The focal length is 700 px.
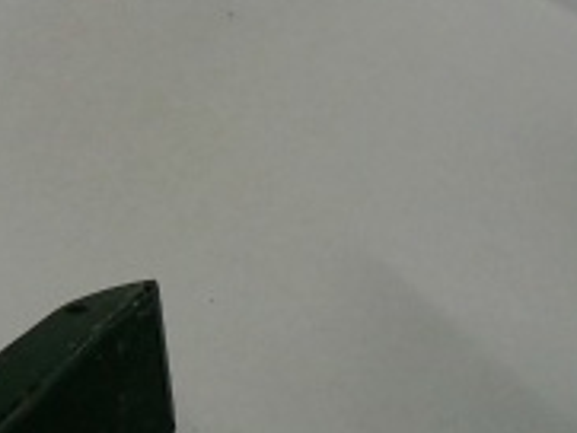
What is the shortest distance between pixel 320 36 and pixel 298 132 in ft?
0.115

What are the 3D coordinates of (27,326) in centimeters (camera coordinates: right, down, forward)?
(-5.8, 2.5, 17.0)

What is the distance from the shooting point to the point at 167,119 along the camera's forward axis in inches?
7.73

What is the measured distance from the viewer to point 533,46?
175 millimetres

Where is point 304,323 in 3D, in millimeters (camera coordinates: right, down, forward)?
(4, 23, 149)

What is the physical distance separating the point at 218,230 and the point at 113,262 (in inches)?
1.01

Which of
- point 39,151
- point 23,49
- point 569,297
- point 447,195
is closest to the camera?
point 569,297

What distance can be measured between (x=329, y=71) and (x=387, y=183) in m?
0.042

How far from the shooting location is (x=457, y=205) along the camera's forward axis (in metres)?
0.155

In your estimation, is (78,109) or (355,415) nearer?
(355,415)

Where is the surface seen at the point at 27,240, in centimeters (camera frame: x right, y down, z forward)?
(-6.2, 0.6, 18.5)

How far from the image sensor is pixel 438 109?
0.172 m

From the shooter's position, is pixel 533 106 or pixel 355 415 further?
pixel 533 106

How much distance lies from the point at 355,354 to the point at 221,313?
0.106 feet

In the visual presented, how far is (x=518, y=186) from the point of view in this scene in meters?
0.153

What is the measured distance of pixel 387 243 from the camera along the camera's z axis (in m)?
0.154

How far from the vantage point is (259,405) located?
5.57 inches

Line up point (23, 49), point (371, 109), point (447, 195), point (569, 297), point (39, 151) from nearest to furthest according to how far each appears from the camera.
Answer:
point (569, 297)
point (447, 195)
point (371, 109)
point (39, 151)
point (23, 49)

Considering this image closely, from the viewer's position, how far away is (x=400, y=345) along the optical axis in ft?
0.458

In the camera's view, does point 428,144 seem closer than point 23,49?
Yes

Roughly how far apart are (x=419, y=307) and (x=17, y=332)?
0.299 feet

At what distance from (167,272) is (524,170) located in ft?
0.281

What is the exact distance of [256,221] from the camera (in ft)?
0.552
